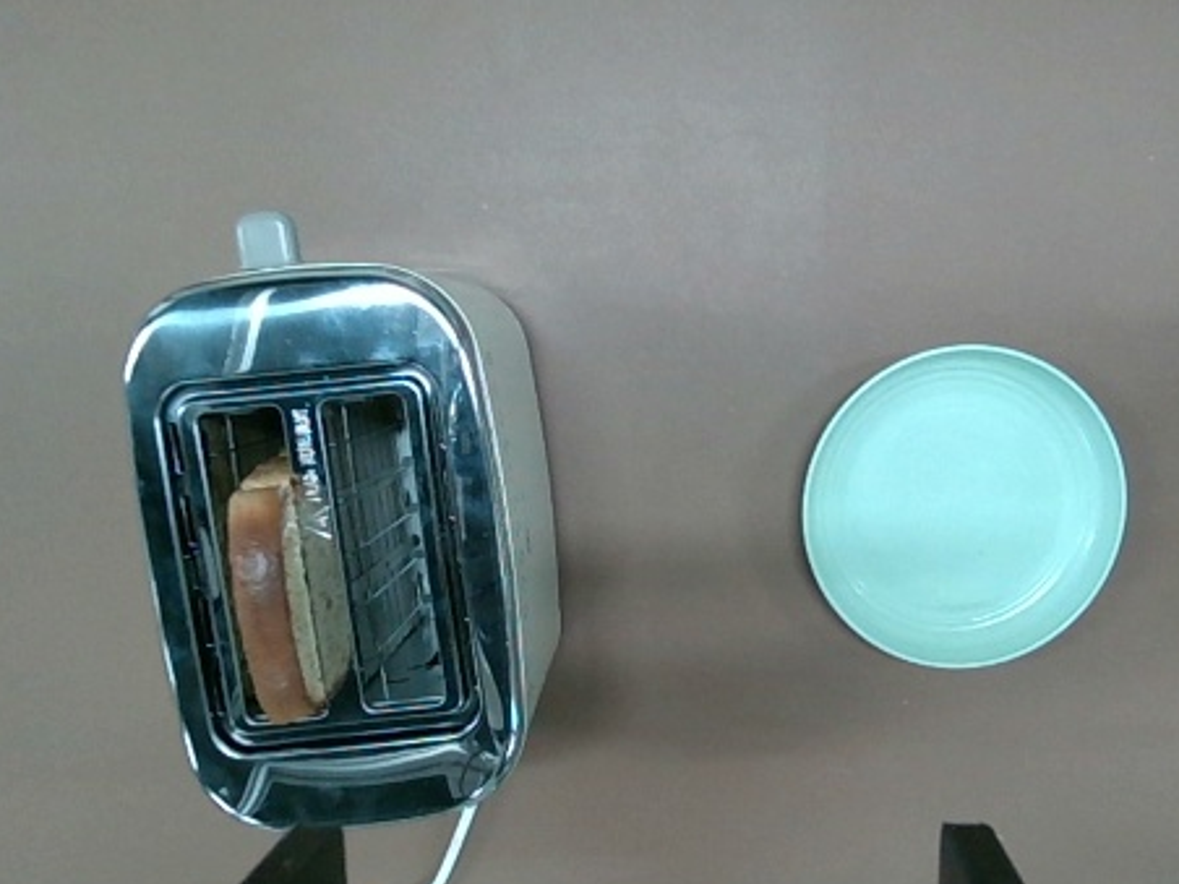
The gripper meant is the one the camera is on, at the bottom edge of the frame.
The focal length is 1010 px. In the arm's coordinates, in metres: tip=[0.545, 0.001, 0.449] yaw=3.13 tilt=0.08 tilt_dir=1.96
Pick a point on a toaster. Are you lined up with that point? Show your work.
Toaster: pixel (374, 382)
Going straight down, the gripper lands at: (668, 444)
Offset right in the image ≈ -0.120 m
Offset up in the image ≈ 0.057 m
Image right, in the arm's axes = (cos(yaw), sin(yaw)) = (cos(3.13), sin(3.13)) = (-1.000, 0.012)
Image up, in the arm's axes = (-sin(yaw), cos(yaw)) = (-0.012, -1.000)
Move = offset right × image right + offset up × image up = -0.120 × (-1.000, 0.012) + 0.057 × (-0.012, -1.000) = (0.119, -0.058) m
Target = tip + move = (0.545, 0.001) + (0.119, -0.058) = (0.664, -0.057) m
Length of the move = √(0.119² + (-0.058)²) = 0.132 m
Lined up (within 0.02 m)? 0.132 ≥ 0.02, so no
